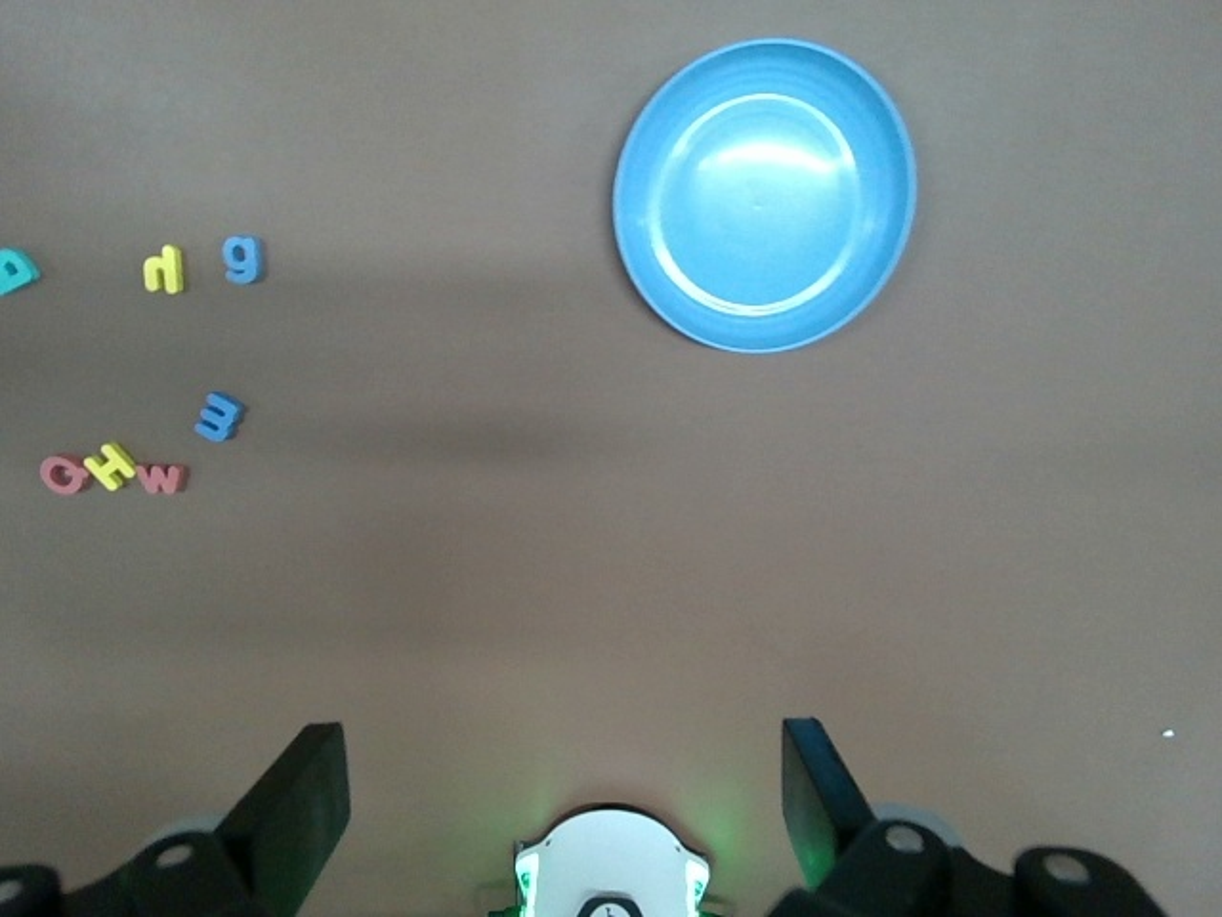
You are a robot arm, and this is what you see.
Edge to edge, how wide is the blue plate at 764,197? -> 20.1cm.
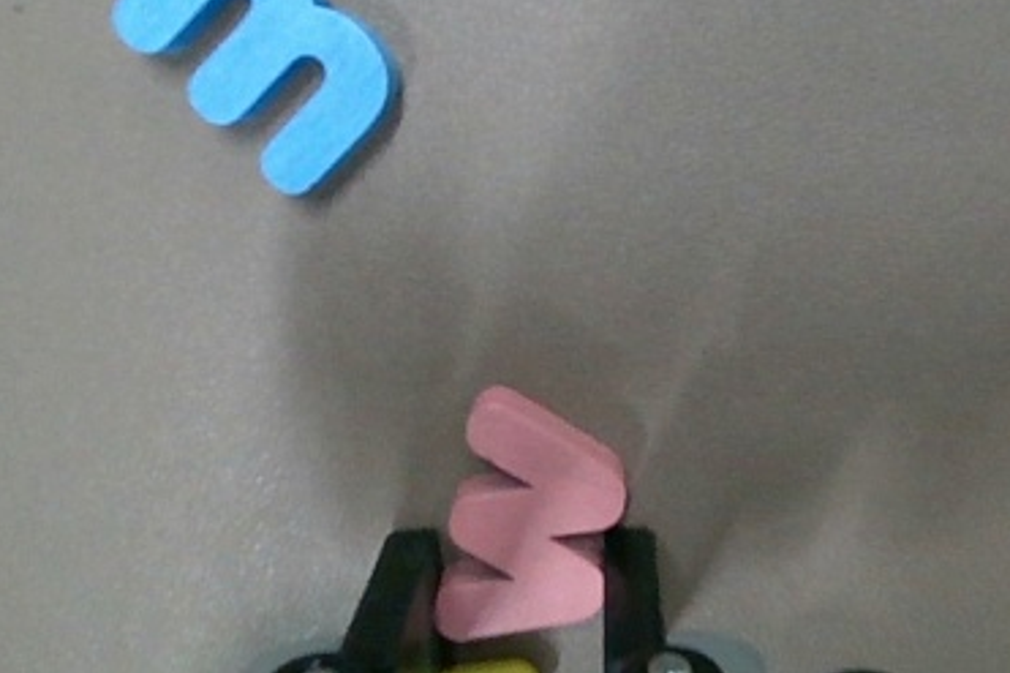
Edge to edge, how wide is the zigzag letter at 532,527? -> 2.2cm.
